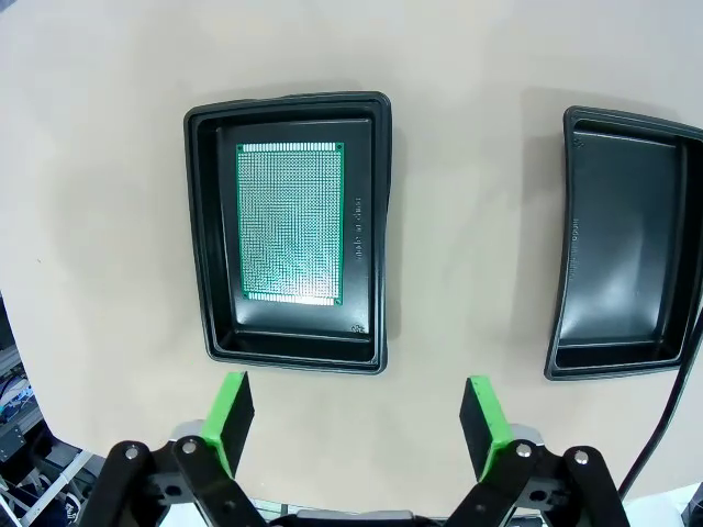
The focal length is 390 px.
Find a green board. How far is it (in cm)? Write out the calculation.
Pixel: (289, 181)
Opposite edges: (289, 143), (289, 302)
Size in pixels = 302 − 143 = 159 px
Physical size ≈ 11.9 cm
Distance = focal length × physical size / size in pixels = 390 × 11.9 / 159 = 29.2 cm
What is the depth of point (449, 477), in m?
0.334
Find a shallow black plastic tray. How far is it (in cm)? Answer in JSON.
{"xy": [628, 301], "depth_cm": 26.0}
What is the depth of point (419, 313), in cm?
29.0
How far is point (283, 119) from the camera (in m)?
0.256
